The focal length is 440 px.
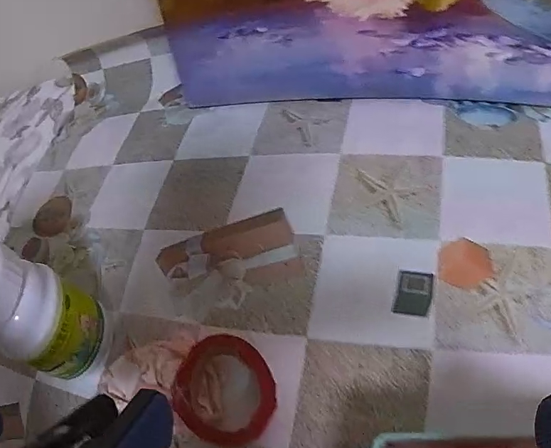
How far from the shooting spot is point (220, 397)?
0.23m

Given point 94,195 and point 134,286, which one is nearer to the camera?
point 134,286

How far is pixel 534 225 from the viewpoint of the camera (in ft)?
0.72

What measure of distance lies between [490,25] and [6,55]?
60.4 cm

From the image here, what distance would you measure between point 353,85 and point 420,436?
0.24 meters

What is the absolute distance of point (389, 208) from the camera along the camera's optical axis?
25.6 cm

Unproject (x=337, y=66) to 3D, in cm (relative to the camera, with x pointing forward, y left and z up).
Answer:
(29.8, -4.1, 11.4)

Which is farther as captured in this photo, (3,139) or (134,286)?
(3,139)

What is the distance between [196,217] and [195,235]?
14 millimetres

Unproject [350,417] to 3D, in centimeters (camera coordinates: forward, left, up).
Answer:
(20.1, -3.5, -9.7)

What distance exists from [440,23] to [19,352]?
1.059ft

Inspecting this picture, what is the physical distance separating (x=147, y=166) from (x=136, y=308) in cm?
12.4

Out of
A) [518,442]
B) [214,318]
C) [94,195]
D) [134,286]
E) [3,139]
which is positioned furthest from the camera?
[3,139]

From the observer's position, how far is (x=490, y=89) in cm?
26.7

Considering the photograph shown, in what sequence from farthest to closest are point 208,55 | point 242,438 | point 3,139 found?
point 3,139 → point 208,55 → point 242,438

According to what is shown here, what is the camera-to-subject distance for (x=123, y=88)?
1.374 feet

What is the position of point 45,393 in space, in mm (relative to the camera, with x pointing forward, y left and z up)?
(268, 171, -115)

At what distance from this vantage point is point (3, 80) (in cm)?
54.9

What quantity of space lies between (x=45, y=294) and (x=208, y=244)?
0.11 metres

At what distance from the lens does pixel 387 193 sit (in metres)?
0.26

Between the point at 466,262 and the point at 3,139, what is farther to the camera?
the point at 3,139

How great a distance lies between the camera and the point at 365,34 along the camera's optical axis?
0.901 ft

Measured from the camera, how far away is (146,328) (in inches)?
10.55
